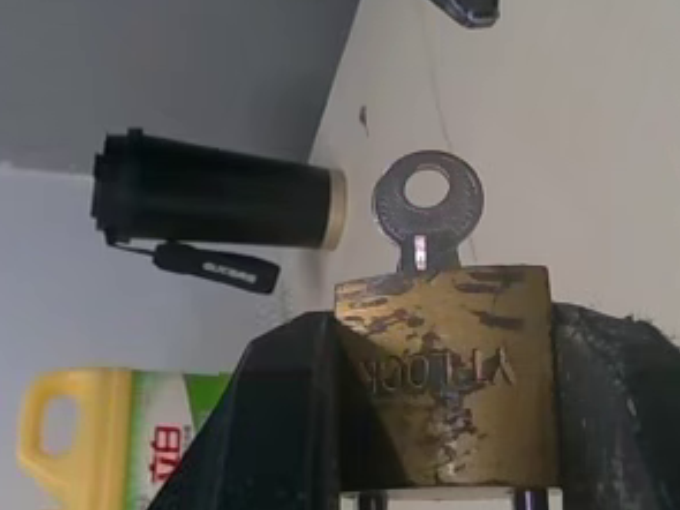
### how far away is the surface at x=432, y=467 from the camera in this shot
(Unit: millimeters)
91

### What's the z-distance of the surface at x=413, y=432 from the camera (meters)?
0.092

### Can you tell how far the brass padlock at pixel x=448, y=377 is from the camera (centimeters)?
9.3

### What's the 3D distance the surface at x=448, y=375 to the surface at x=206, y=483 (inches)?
1.2

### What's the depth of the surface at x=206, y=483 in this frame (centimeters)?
7.3

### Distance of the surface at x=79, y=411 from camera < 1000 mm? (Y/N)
Y

